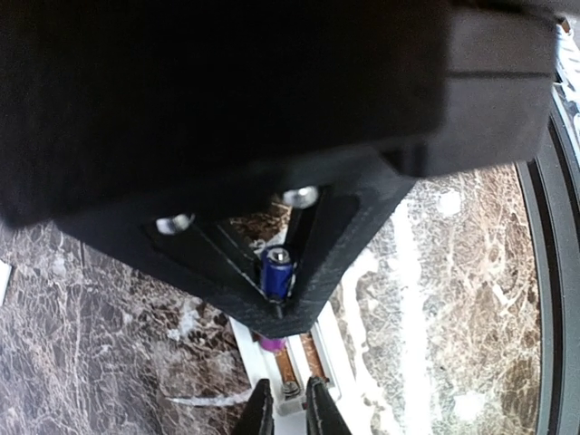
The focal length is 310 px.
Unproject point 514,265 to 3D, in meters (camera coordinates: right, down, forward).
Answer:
(0.112, 0.022, 0.120)

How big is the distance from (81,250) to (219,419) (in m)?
0.106

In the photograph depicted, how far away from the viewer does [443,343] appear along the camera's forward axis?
4.54 inches

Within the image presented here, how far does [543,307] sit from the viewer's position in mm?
113

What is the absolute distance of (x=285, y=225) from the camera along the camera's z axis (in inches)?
5.17

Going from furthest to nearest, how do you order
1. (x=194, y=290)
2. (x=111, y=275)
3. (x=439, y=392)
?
(x=111, y=275), (x=439, y=392), (x=194, y=290)

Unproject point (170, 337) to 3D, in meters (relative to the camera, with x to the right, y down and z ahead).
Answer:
(-0.049, 0.052, 0.124)

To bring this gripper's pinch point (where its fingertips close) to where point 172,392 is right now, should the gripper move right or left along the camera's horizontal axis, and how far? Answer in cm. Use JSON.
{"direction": "left", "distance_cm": 5.1}

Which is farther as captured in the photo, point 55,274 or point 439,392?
point 55,274

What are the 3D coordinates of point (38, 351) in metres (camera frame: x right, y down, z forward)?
(-0.135, 0.073, 0.124)

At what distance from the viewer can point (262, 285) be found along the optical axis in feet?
0.288

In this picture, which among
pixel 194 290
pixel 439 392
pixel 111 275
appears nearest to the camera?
pixel 194 290

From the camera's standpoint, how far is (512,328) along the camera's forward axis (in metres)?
0.113

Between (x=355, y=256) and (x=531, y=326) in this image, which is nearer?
(x=355, y=256)

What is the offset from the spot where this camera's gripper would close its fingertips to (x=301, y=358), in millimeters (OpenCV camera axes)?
(5, -2, 16)

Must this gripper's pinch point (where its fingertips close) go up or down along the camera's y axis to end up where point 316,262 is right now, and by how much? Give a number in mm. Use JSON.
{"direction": "up", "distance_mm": 44}

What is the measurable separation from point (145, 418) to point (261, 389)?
0.270ft

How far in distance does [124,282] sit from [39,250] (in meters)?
0.064

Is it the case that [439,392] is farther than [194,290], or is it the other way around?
[439,392]

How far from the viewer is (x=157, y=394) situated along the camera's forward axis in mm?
118

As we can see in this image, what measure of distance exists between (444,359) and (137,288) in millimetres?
141

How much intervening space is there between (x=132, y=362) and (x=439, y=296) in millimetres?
141

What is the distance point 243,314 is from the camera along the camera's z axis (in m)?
0.082

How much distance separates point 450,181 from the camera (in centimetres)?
13.1

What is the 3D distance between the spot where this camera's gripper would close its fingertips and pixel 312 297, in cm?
3.5

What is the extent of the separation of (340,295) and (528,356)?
0.105 meters

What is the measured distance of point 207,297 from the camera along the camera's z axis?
7.2cm
